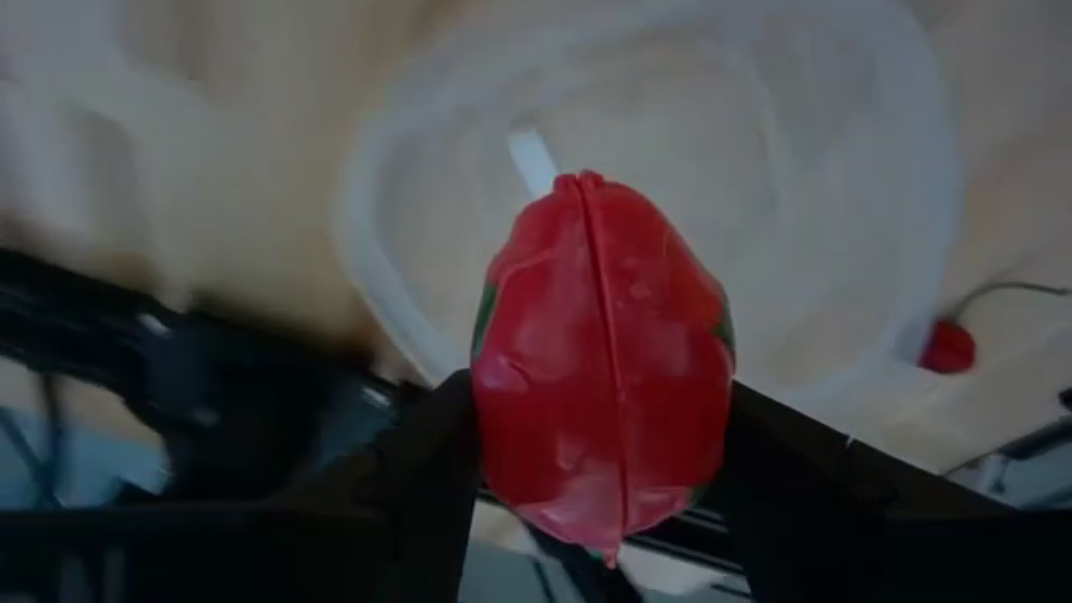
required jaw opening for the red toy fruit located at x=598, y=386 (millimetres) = 40
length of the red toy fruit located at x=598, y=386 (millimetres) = 58
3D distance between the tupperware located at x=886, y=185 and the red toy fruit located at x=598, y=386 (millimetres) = 164
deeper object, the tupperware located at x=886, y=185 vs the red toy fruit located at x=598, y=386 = tupperware
